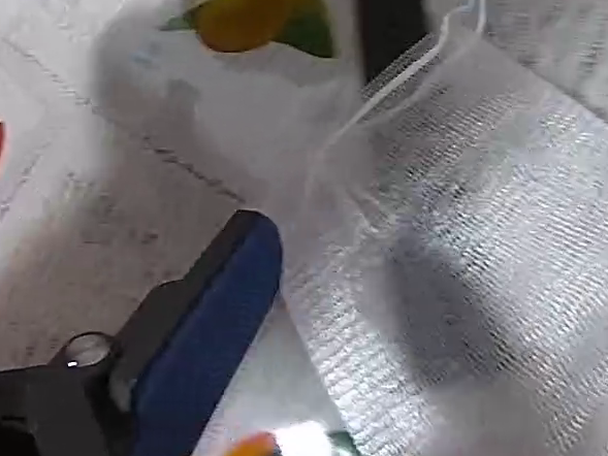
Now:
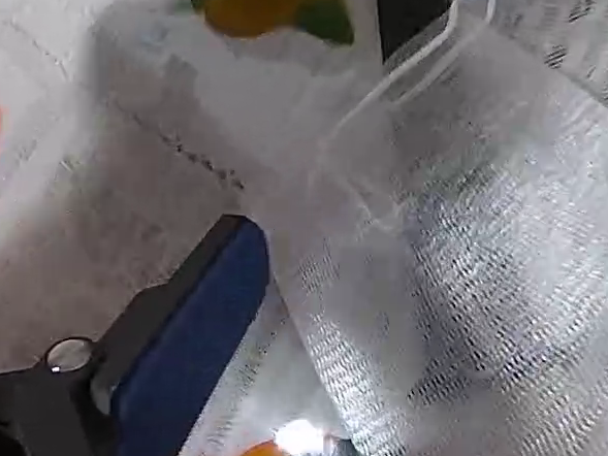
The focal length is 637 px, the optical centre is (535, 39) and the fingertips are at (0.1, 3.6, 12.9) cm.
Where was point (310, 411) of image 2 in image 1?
[301, 409]
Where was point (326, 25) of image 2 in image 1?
[310, 38]
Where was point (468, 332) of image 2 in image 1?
[463, 334]
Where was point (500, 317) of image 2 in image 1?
[492, 319]
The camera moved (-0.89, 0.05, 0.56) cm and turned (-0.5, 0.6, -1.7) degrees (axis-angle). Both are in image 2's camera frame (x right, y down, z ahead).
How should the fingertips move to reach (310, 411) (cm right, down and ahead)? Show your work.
Same point in image 1: (301, 409)
Lens distortion: too large to triangulate
Estimated depth: about 11.1 cm
Right of the camera: about -4.7 cm
Down from the camera: about 7.8 cm
From the fingertips = (right, down, depth) - fingertips = (-4.7, 7.8, 11.1) - (0.1, 3.6, 12.9) = (-4.8, 4.2, -1.8) cm
Would closing now pinch that exact spot? no
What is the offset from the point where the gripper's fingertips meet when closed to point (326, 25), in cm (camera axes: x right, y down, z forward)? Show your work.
Same point in image 1: (310, 38)
Lens distortion: too large to triangulate
Estimated depth: about 18.1 cm
Right of the camera: about -6.2 cm
Down from the camera: about -0.4 cm
From the fingertips = (right, down, depth) - fingertips = (-6.2, -0.4, 18.1) - (0.1, 3.6, 12.9) = (-6.3, -4.0, 5.2) cm
Would closing now pinch that exact spot? no
